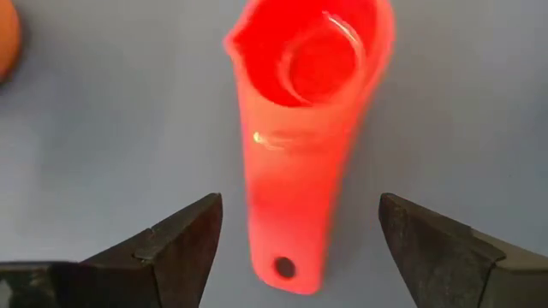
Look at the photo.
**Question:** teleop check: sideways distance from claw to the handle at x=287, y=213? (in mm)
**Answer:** Maybe 6 millimeters left.

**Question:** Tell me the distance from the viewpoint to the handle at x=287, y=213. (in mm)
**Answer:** I'd estimate 108 millimeters.

